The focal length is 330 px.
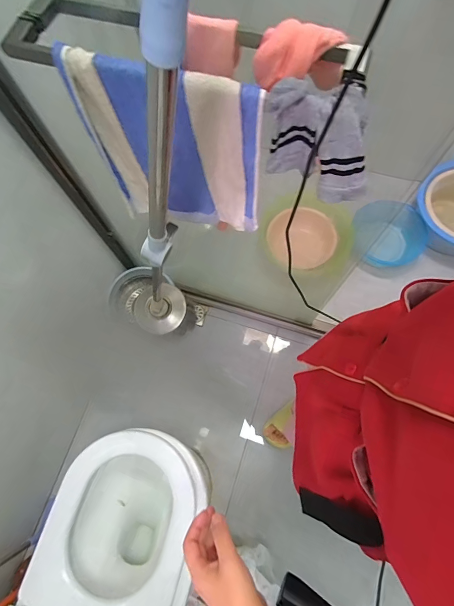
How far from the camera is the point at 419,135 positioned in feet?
4.512

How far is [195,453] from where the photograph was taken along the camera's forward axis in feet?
3.967

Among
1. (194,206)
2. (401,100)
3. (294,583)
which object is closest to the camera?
(294,583)

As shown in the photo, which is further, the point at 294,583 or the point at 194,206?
the point at 194,206

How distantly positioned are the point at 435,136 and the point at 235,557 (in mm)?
1608

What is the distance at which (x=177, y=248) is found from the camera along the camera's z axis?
1.325 metres

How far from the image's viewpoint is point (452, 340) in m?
0.247

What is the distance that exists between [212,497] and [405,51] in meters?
1.602

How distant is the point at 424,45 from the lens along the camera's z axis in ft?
3.423

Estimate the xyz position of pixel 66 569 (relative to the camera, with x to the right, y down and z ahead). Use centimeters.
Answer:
(-36.5, 60.6, 76.1)

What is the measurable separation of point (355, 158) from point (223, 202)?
0.258m

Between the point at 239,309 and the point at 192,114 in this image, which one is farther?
the point at 239,309

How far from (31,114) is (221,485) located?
1193mm

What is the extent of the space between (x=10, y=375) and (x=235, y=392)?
0.797 metres

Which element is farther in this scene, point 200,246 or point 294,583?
point 200,246

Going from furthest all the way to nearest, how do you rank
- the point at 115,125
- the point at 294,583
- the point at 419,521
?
1. the point at 115,125
2. the point at 294,583
3. the point at 419,521

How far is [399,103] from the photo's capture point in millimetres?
1276

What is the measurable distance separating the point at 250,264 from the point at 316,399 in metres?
0.959

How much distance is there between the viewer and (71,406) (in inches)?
49.50

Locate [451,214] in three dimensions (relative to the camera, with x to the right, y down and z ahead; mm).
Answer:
(947, -372, 1414)

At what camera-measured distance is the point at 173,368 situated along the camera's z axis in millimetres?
1304

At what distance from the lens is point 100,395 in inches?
52.09

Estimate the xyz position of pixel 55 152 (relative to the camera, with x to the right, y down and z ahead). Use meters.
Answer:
(-0.378, -0.331, 0.737)
